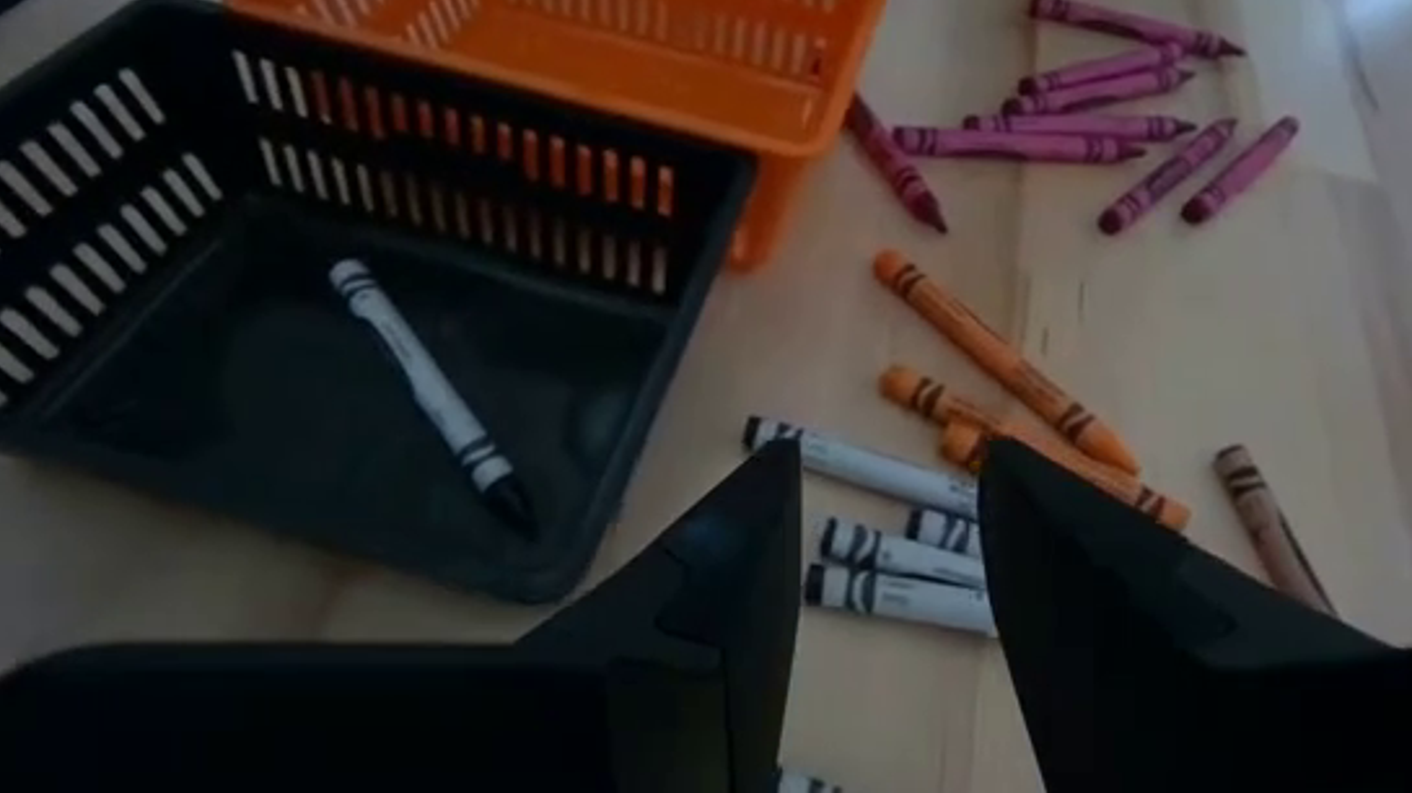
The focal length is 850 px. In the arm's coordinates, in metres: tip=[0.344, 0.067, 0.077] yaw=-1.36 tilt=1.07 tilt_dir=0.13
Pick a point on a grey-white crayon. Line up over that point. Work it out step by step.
Grey-white crayon: pixel (887, 597)
Spot straight below the gripper: (798, 688)
Offset right in the picture ≈ 0.018 m
Offset up in the picture ≈ 0.018 m
Picture right, in the arm's axes = (cos(yaw), sin(yaw)) = (cos(-1.36), sin(-1.36)) = (0.209, -0.978)
Picture up, in the arm's axes = (-sin(yaw), cos(yaw)) = (0.978, 0.209)
Move = offset right · picture right + offset up · picture up = 0.018 · (0.209, -0.978) + 0.018 · (0.978, 0.209) = (0.021, -0.014) m
New position = tip + move = (0.344, 0.067) + (0.021, -0.014) = (0.365, 0.053) m
Length of the move = √(0.021² + (-0.014)²) = 0.025 m
Lined up to begin with (within 0.02 m)? 0.025 ≥ 0.02, so no
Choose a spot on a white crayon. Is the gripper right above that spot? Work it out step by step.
White crayon: pixel (933, 491)
Spot straight below the gripper: (798, 688)
Offset right in the picture ≈ 0.030 m
Offset up in the picture ≈ 0.045 m
Picture right, in the arm's axes = (cos(yaw), sin(yaw)) = (cos(-1.36), sin(-1.36)) = (0.209, -0.978)
Picture up, in the arm's axes = (-sin(yaw), cos(yaw)) = (0.978, 0.209)
Move = offset right · picture right + offset up · picture up = 0.030 · (0.209, -0.978) + 0.045 · (0.978, 0.209) = (0.050, -0.020) m
New position = tip + move = (0.344, 0.067) + (0.050, -0.020) = (0.394, 0.047) m
Length of the move = √(0.050² + (-0.020)²) = 0.054 m
Lined up (within 0.02 m)? 0.054 ≥ 0.02, so no
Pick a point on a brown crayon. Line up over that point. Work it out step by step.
Brown crayon: pixel (1265, 524)
Spot straight below the gripper: (798, 688)
Offset right in the picture ≈ 0.116 m
Offset up in the picture ≈ 0.044 m
Picture right, in the arm's axes = (cos(yaw), sin(yaw)) = (cos(-1.36), sin(-1.36)) = (0.209, -0.978)
Picture up, in the arm's axes = (-sin(yaw), cos(yaw)) = (0.978, 0.209)
Move = offset right · picture right + offset up · picture up = 0.116 · (0.209, -0.978) + 0.044 · (0.978, 0.209) = (0.067, -0.104) m
New position = tip + move = (0.344, 0.067) + (0.067, -0.104) = (0.411, -0.037) m
Length of the move = √(0.067² + (-0.104)²) = 0.124 m
Lined up to begin with (within 0.02 m)? 0.124 ≥ 0.02, so no
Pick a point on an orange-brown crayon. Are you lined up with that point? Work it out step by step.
Orange-brown crayon: pixel (1076, 426)
Spot straight below the gripper: (798, 688)
Offset right in the picture ≈ 0.071 m
Offset up in the picture ≈ 0.068 m
Picture right, in the arm's axes = (cos(yaw), sin(yaw)) = (cos(-1.36), sin(-1.36)) = (0.209, -0.978)
Picture up, in the arm's axes = (-sin(yaw), cos(yaw)) = (0.978, 0.209)
Move = offset right · picture right + offset up · picture up = 0.071 · (0.209, -0.978) + 0.068 · (0.978, 0.209) = (0.081, -0.055) m
New position = tip + move = (0.344, 0.067) + (0.081, -0.055) = (0.425, 0.012) m
Length of the move = √(0.081² + (-0.055)²) = 0.098 m
Lined up (within 0.02 m)? 0.098 ≥ 0.02, so no
